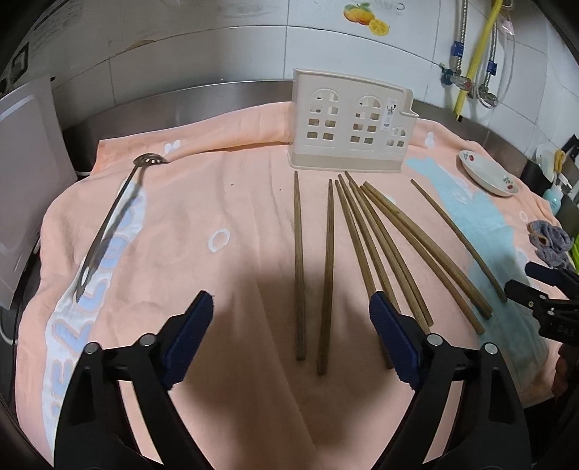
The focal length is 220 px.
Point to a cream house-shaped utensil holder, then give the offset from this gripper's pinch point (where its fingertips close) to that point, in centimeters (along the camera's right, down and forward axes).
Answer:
(349, 122), offset (7.7, -18.4, 13.6)

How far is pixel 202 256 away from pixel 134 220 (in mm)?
118

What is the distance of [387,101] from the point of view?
243 millimetres

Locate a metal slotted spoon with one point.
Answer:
(97, 240)

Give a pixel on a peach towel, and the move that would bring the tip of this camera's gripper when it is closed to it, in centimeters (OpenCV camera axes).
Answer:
[216,202], offset (-8.6, -7.1, 11.6)

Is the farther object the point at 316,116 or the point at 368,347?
the point at 316,116

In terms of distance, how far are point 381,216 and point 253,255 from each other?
0.157 meters

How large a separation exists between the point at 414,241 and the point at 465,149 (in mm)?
443

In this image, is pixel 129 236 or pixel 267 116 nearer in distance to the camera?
pixel 129 236

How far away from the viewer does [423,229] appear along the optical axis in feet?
0.793

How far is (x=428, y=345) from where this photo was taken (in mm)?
64

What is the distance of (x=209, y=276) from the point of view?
0.584 ft

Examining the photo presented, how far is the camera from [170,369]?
0.060m

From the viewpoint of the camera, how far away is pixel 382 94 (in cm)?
23.5

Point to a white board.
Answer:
(25, 180)

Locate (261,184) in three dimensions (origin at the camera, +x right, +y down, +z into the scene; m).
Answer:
(-0.038, -0.062, 0.276)

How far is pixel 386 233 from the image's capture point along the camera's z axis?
22.6 cm

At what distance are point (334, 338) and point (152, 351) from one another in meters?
0.126

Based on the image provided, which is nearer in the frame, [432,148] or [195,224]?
[195,224]

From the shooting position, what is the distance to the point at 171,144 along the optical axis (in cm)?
33.0

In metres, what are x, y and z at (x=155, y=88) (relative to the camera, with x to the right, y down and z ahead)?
(-0.245, -0.260, 0.281)
